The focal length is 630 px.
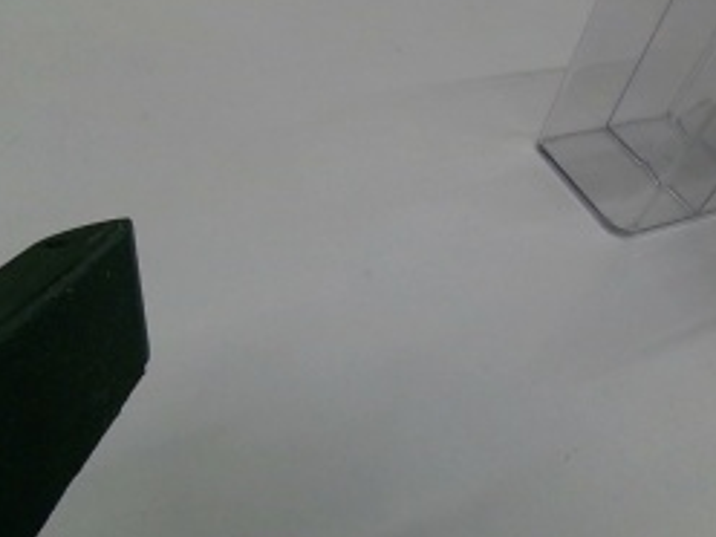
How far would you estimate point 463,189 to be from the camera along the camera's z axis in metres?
0.23

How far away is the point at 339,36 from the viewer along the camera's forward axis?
0.954ft

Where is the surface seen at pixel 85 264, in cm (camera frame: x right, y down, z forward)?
(-3.2, -0.1, 7.6)

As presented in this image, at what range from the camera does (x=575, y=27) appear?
33.3cm

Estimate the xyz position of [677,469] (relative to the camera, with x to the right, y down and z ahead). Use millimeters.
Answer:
(89, 56, 170)

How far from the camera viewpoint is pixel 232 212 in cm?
21.0

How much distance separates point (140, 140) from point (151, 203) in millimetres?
33

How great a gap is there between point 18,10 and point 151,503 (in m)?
0.22

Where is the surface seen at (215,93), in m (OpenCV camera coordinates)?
(-0.056, -0.069, 0.249)

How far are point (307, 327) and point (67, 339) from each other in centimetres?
11.4

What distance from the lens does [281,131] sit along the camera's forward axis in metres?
0.24

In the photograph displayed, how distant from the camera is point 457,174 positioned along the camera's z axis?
0.24m

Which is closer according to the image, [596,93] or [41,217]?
[41,217]

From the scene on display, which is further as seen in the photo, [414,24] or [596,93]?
[414,24]

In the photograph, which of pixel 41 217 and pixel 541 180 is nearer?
pixel 41 217

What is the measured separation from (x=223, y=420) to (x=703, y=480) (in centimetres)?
13.1

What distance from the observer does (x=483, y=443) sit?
0.17 metres

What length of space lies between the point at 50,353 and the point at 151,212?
142 millimetres

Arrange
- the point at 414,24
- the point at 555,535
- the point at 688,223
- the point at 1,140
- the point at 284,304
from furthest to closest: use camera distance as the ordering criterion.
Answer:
the point at 414,24 > the point at 688,223 > the point at 1,140 > the point at 284,304 > the point at 555,535

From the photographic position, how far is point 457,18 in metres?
0.32

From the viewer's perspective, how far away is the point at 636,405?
0.598ft

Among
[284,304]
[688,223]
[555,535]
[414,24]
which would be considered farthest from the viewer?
[414,24]

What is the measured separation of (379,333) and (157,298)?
0.212 feet
